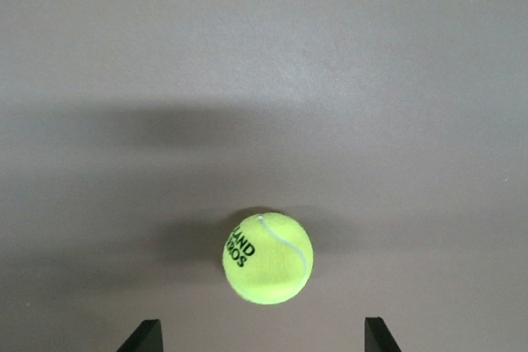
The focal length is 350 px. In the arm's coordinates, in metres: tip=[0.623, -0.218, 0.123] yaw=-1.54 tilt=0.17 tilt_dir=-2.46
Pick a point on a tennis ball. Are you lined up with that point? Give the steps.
Tennis ball: pixel (268, 252)
Spot straight below the gripper: (258, 263)
Offset right in the picture ≈ 0.007 m
Offset up in the picture ≈ 0.007 m
Picture right, in the arm's axes = (cos(yaw), sin(yaw)) = (cos(-1.54), sin(-1.54)) = (0.031, -1.000)
Picture up, in the arm's axes = (-sin(yaw), cos(yaw)) = (1.000, 0.031)
Move = offset right * picture right + offset up * picture up = 0.007 * (0.031, -1.000) + 0.007 * (1.000, 0.031) = (0.007, -0.007) m
Target = tip + move = (0.623, -0.218) + (0.007, -0.007) = (0.630, -0.225) m
Distance to move = sqrt(0.007^2 + (-0.007)^2) = 0.010 m
Lined up (within 0.02 m)? 0.010 < 0.02, so yes
